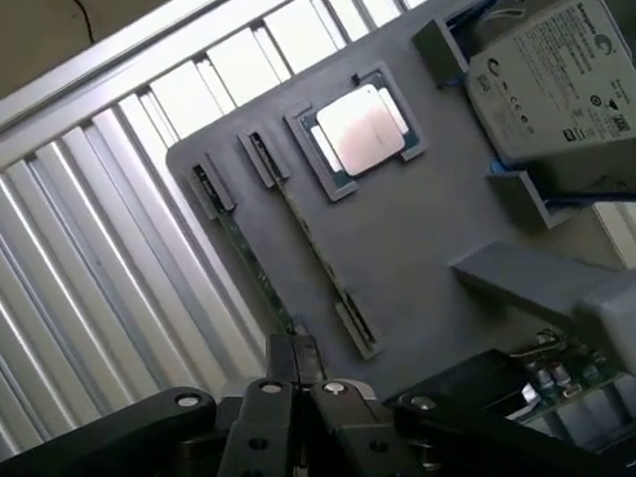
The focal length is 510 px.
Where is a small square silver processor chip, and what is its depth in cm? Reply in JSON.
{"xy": [360, 125], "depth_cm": 28.6}
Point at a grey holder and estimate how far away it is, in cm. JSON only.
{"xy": [613, 308], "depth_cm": 16.5}
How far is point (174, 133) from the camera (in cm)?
31.2
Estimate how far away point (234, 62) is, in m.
0.307
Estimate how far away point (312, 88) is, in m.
0.301
